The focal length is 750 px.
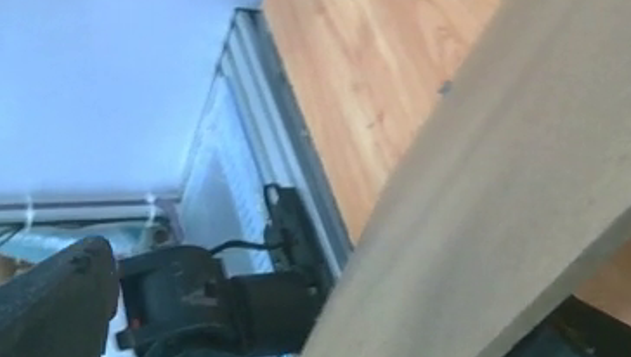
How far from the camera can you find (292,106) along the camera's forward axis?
2.067ft

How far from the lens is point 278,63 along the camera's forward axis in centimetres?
65.7

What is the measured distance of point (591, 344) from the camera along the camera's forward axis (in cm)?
9.0

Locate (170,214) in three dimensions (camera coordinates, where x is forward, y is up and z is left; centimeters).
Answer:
(91.1, -4.3, 17.7)

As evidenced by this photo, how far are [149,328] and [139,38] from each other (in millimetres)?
345

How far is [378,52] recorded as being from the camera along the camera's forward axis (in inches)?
19.54

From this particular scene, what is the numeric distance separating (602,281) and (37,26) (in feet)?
1.807

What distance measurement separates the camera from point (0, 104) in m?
0.737

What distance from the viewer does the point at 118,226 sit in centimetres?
90.1

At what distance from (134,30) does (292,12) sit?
0.601 ft

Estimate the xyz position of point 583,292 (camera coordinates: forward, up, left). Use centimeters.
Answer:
(34.0, -5.2, -12.2)

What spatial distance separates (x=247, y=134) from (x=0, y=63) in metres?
0.243

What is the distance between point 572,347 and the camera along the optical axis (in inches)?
3.50

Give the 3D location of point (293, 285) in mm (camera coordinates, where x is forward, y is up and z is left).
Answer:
(555, -79, 16)

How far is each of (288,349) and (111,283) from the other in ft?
1.357

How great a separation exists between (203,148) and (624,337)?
75.8 cm

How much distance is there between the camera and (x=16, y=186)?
83.6 centimetres

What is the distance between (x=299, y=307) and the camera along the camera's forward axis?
54.6cm
